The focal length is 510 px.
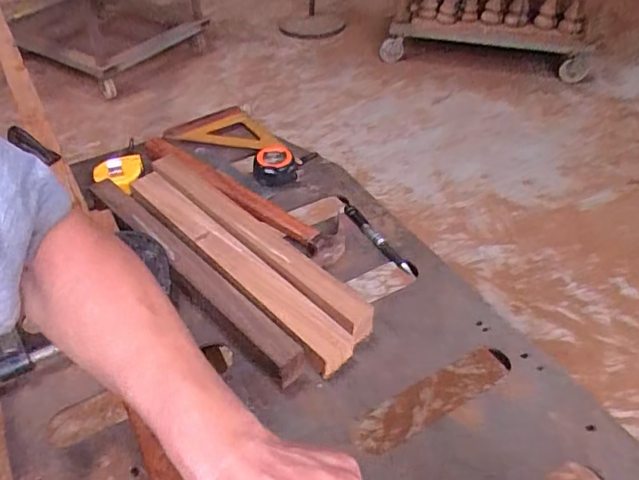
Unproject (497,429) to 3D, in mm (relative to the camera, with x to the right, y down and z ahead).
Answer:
(166, 178, 495)

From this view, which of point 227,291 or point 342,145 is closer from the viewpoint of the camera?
point 227,291

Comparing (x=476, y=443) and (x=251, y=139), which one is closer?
(x=476, y=443)

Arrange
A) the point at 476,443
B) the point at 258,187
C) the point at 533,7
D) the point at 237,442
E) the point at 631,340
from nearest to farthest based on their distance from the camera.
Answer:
1. the point at 237,442
2. the point at 476,443
3. the point at 258,187
4. the point at 631,340
5. the point at 533,7

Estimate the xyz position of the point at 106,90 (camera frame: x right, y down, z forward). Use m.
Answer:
(-1.141, -0.799, 2.656)

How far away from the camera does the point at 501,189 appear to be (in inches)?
74.25

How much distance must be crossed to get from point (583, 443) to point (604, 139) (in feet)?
6.36

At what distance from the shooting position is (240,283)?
0.58m

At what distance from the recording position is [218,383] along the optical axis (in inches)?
12.94

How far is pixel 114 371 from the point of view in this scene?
0.31 m

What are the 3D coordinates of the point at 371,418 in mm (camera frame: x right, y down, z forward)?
(49, 171, 496)

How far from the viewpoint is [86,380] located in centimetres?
49.8

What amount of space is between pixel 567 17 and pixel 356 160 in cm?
105.5

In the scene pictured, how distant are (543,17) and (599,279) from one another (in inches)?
48.50

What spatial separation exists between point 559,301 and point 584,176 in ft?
1.97

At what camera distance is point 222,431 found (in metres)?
0.30

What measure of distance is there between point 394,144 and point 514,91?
25.76 inches

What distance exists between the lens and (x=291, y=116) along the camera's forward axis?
2.39 meters

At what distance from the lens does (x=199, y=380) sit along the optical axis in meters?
0.32

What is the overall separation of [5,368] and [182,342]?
0.28 metres

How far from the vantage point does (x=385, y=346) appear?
0.55 metres

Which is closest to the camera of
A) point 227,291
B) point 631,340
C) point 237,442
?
point 237,442

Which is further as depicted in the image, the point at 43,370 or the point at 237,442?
the point at 43,370
